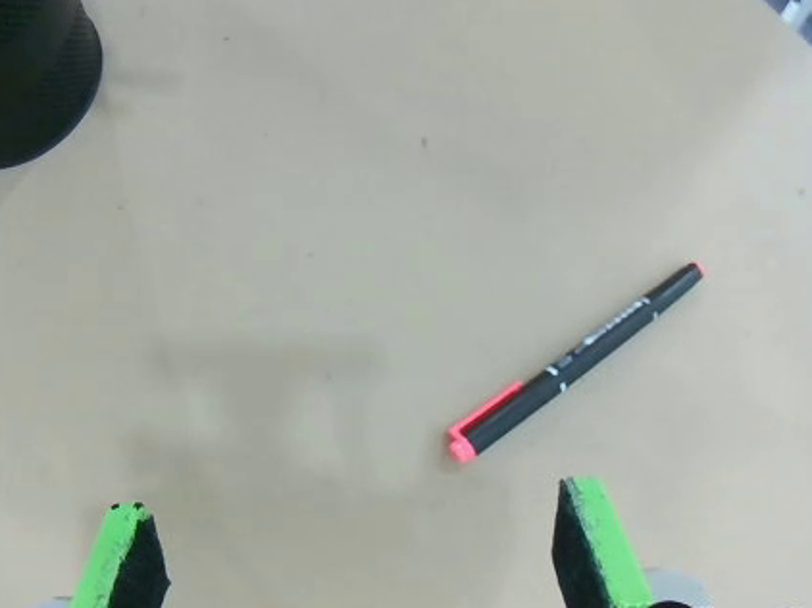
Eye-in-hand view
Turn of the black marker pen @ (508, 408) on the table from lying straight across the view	35 deg
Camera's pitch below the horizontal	75 deg
